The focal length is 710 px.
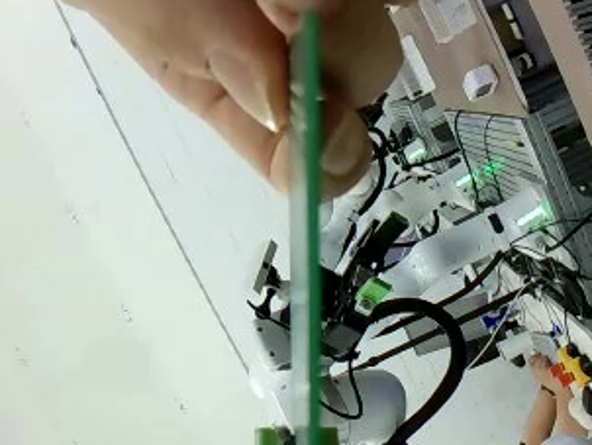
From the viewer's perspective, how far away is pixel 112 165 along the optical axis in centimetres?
506.8

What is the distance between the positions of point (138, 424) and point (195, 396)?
518mm

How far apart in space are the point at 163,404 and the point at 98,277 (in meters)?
1.135

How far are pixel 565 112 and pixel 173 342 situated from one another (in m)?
4.154

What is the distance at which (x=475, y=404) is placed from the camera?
4829 millimetres

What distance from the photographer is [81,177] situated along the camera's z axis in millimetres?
5051

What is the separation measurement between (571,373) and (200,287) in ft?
11.832

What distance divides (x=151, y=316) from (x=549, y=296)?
3694 millimetres

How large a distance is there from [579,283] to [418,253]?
17.64 inches

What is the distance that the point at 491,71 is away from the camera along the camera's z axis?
1.698m

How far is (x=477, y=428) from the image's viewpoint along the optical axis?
4.672 metres

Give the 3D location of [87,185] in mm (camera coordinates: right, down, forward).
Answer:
(-1540, -288, 5063)

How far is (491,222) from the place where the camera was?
1839 millimetres

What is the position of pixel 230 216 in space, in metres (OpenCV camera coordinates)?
(-0.484, -0.046, 5.191)

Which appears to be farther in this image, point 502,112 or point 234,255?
point 234,255

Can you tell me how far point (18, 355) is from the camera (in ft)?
16.941

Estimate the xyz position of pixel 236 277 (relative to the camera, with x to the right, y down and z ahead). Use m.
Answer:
(-0.448, 0.410, 5.268)

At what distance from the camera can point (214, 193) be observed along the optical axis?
5.155 meters

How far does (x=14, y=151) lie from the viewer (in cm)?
495.6
